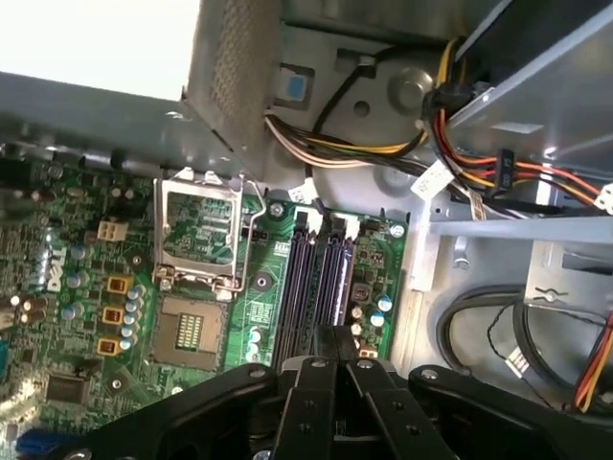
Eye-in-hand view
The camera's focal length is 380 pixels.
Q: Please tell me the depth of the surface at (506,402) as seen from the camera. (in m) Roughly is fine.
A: Approx. 0.09 meters.
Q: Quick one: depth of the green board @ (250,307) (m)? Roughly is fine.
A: Approx. 0.23 meters.
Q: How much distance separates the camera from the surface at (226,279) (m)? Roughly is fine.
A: Approx. 0.22 meters.
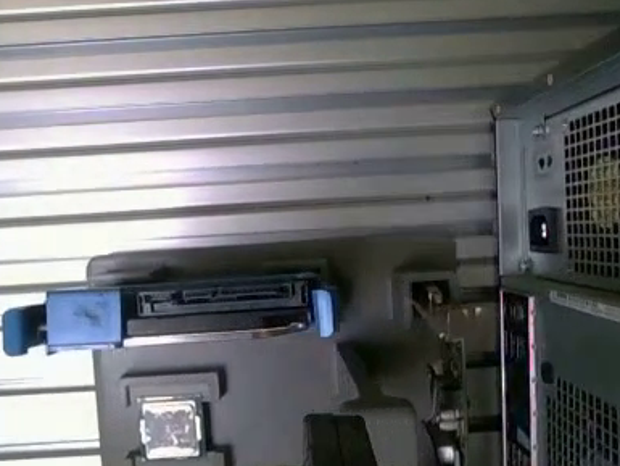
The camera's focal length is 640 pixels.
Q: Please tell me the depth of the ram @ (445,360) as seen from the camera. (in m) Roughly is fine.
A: Approx. 0.33 meters.
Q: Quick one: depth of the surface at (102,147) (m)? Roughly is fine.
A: Approx. 0.37 meters.
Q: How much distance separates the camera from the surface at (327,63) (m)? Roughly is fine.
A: Approx. 0.38 meters.
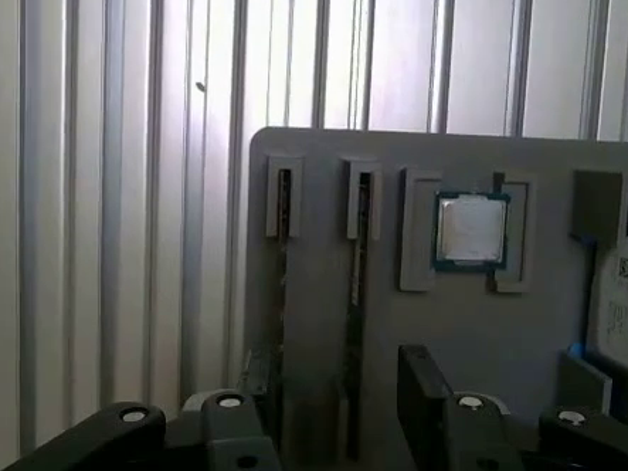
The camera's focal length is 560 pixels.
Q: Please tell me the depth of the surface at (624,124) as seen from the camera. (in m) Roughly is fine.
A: Approx. 0.29 meters.
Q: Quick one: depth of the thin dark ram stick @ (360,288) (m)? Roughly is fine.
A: Approx. 0.28 meters.
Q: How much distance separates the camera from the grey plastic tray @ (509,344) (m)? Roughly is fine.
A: Approx. 0.29 meters.
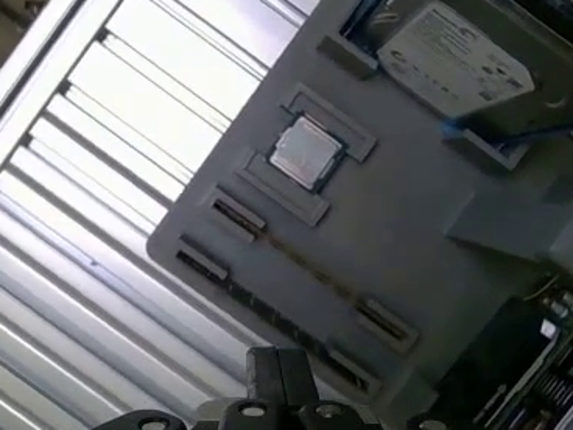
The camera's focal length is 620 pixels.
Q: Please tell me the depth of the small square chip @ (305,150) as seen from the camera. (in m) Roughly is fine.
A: Approx. 0.36 meters.
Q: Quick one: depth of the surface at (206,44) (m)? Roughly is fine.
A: Approx. 0.37 meters.
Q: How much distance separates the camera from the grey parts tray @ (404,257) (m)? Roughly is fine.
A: Approx. 0.38 meters.
